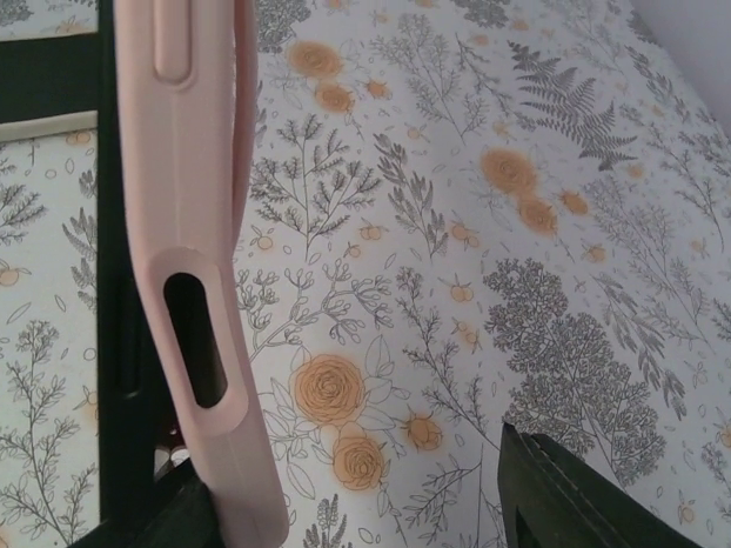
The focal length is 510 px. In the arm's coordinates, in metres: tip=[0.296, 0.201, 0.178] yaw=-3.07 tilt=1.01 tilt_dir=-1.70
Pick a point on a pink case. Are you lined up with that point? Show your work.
Pink case: at (180, 35)
Going straight down, the gripper lands at: (280, 534)
Error right in the image ≈ -0.040 m
Error up in the image ≈ 0.033 m
Image right, in the arm's axes = (cos(yaw), sin(yaw)) = (cos(-3.07), sin(-3.07)) = (-0.997, -0.072)
Image up, in the arm's axes = (-sin(yaw), cos(yaw)) = (0.072, -0.997)
Move = error right × image right + error up × image up = -0.040 × (-0.997, -0.072) + 0.033 × (0.072, -0.997) = (0.042, -0.030) m
New position = tip + move = (0.296, 0.201) + (0.042, -0.030) = (0.338, 0.171) m
Length of the move = √(0.042² + (-0.030)²) = 0.052 m
Lined up (within 0.02 m)? 0.052 ≥ 0.02, so no
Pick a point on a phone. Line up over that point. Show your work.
Phone: at (7, 88)
Going straight down, the gripper lands at: (280, 534)
Error right in the image ≈ -0.185 m
Error up in the image ≈ 0.231 m
Image right, in the arm's axes = (cos(yaw), sin(yaw)) = (cos(-3.07), sin(-3.07)) = (-0.997, -0.072)
Image up, in the arm's axes = (-sin(yaw), cos(yaw)) = (0.072, -0.997)
Move = error right × image right + error up × image up = -0.185 × (-0.997, -0.072) + 0.231 × (0.072, -0.997) = (0.201, -0.217) m
New position = tip + move = (0.296, 0.201) + (0.201, -0.217) = (0.497, -0.016) m
Length of the move = √(0.201² + (-0.217)²) = 0.296 m
Already lined up (within 0.02 m)? 0.296 ≥ 0.02, so no
